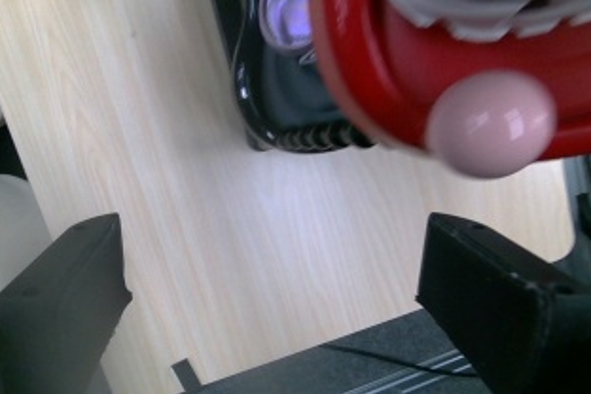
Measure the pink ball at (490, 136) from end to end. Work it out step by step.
Actual size ≈ 2.9 cm
Edge pixels: (490, 72), (490, 177)
Size in pixels = 177 − 72 = 105 px
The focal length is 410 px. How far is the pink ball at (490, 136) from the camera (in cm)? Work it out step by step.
Depth = focal length × actual size ÷ size in pixels = 410 × 2.9 ÷ 105 = 11.3 cm
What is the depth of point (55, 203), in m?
0.436
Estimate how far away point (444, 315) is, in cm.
8.9
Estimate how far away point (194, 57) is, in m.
0.429
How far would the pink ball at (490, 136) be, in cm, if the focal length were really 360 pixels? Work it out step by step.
Depth = focal length × actual size ÷ size in pixels = 360 × 2.9 ÷ 105 = 9.9 cm
